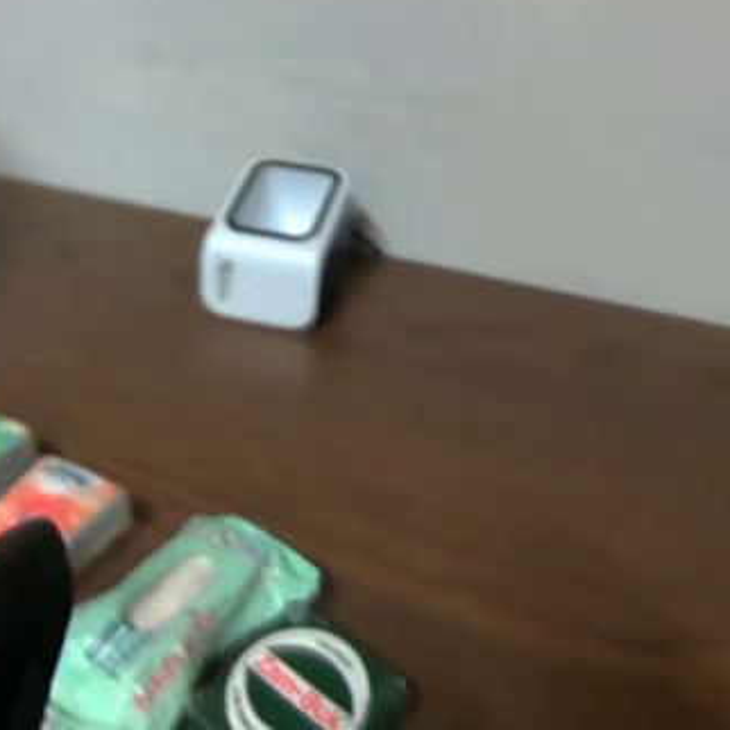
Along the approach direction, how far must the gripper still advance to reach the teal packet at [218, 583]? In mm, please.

~168 millimetres

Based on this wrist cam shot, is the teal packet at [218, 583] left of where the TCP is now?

yes

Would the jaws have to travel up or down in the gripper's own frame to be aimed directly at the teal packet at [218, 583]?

down

